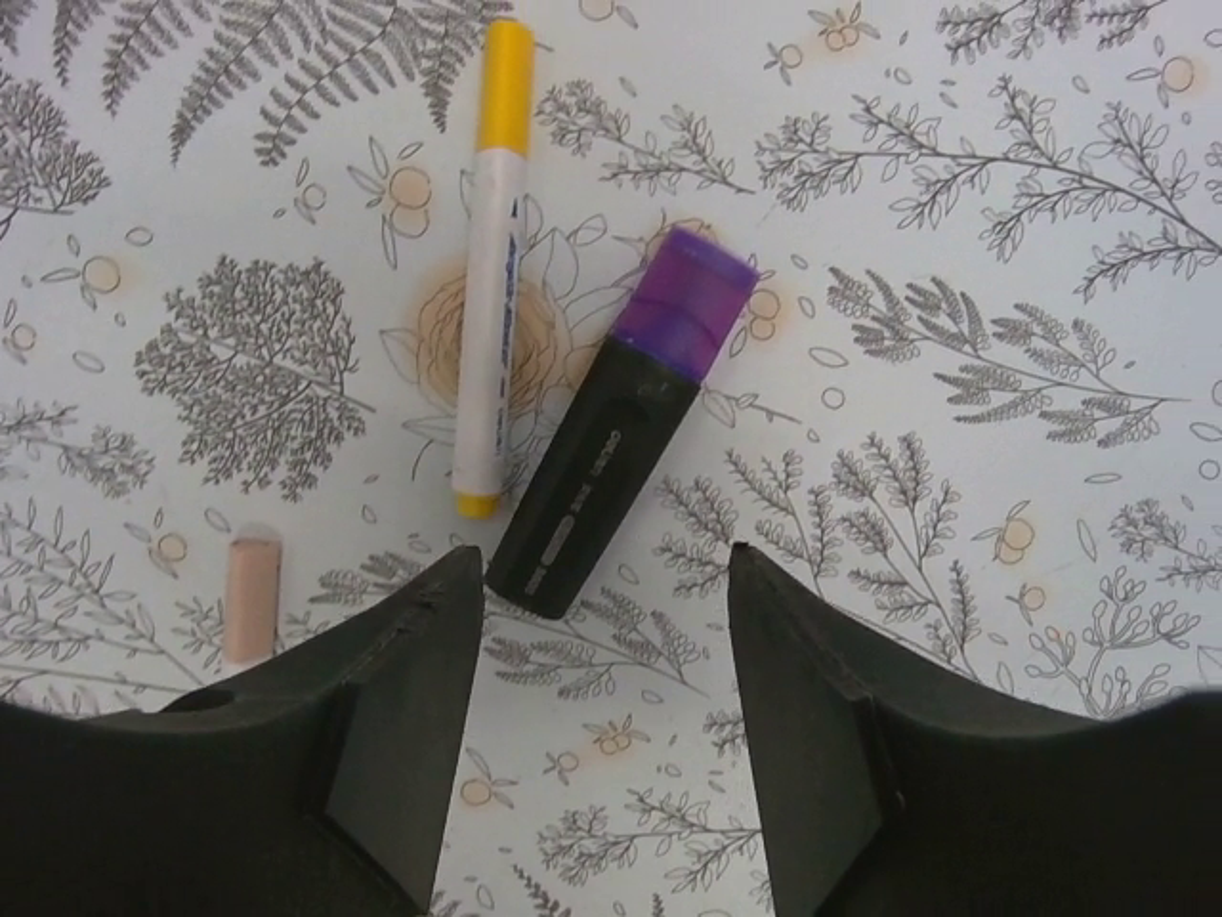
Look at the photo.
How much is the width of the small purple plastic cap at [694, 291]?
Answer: I'd put it at 2.5 centimeters.
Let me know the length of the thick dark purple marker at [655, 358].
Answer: close to 10.4 centimeters
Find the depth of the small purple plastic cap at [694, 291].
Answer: I'd estimate 18.4 centimeters.
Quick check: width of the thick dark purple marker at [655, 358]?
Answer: About 2.6 centimeters, judging by the image.
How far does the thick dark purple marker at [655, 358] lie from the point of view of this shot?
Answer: Roughly 18.5 centimeters.
